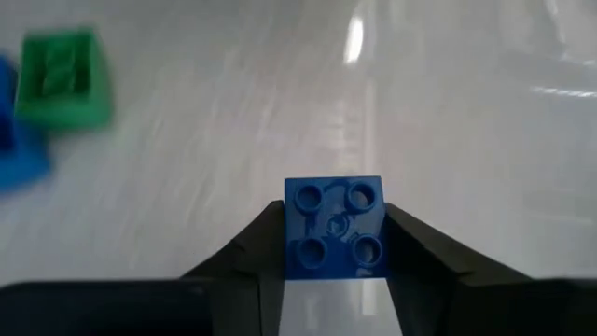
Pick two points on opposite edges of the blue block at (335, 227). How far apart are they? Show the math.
Physical size ≈ 3.0 cm
Edge pixels: (334, 177), (336, 278)
Size in pixels = √((336 − 334)² + (278 − 177)²) = 101 px
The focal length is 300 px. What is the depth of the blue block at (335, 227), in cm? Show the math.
Distance from the camera = focal length × physical size ÷ size in pixels = 300 × 3.0 ÷ 101 = 8.9 cm
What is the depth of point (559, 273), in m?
0.146
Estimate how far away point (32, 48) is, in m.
0.148
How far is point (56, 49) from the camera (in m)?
0.151
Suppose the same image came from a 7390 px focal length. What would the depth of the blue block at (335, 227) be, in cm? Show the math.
Distance from the camera = focal length × physical size ÷ size in pixels = 7390 × 3.0 ÷ 101 = 219.5 cm
